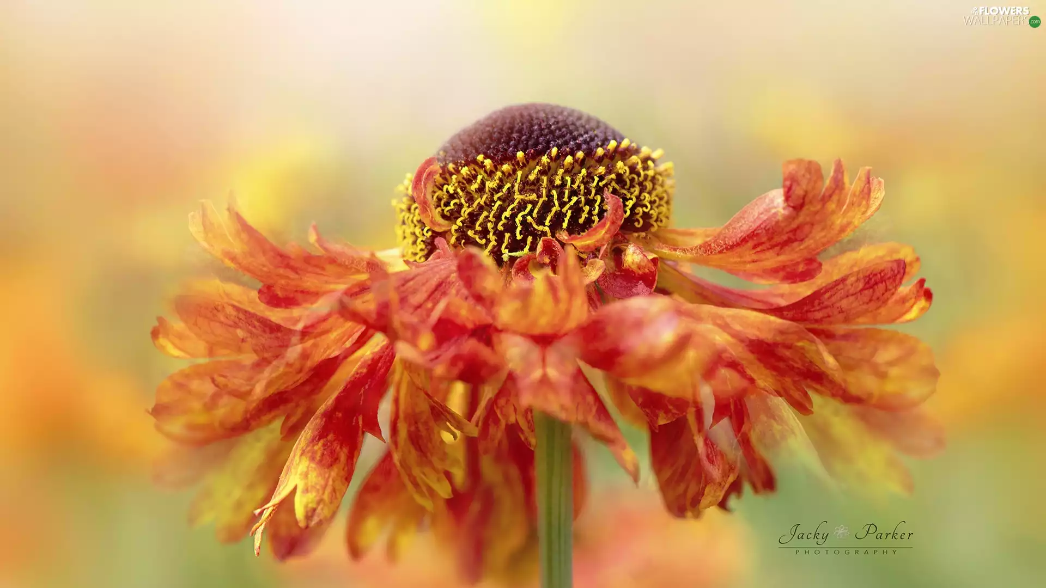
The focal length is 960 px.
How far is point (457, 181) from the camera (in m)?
0.07
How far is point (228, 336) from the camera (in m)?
0.06
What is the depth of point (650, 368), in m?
0.05
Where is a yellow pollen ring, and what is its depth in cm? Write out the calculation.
Pixel: (530, 198)
Edges: (399, 216), (673, 179)
Size in the image = √((673 − 399)² + (216 − 179)²) = 276 px
Physical size ≈ 2.0 cm
Depth = focal length × physical size ÷ size in the image = 960 × 2.0 ÷ 276 = 7.0 cm
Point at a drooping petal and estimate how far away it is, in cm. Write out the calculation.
Pixel: (827, 291)
Edges: (660, 287), (928, 289)
Size in the image = √((928 − 660)² + (289 − 287)²) = 268 px
Physical size ≈ 1.7 cm
Depth = focal length × physical size ÷ size in the image = 960 × 1.7 ÷ 268 = 6.1 cm
